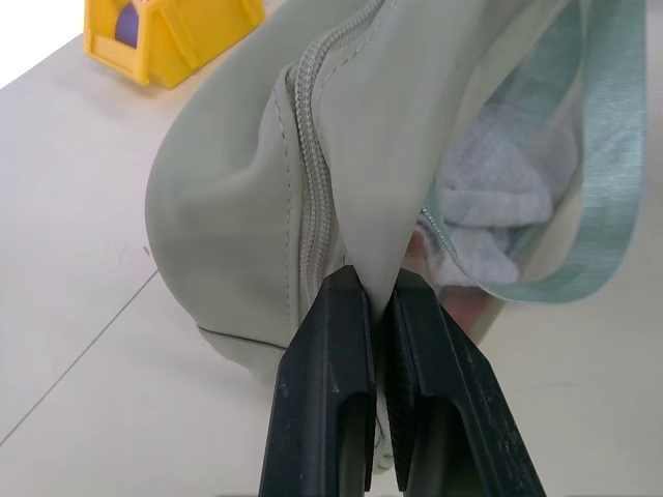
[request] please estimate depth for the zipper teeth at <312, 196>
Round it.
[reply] That's 0.10 meters.
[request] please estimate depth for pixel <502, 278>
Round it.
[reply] That's 0.21 meters.
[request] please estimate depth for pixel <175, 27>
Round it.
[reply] That's 0.37 meters.
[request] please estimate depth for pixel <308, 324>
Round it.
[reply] That's 0.07 meters.
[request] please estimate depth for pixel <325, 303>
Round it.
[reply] That's 0.07 meters.
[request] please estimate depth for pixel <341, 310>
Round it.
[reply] That's 0.07 meters.
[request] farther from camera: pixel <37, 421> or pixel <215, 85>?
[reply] Pixel <37, 421> is deeper.
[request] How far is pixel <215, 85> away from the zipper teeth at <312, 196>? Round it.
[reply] I'd say 0.05 meters.
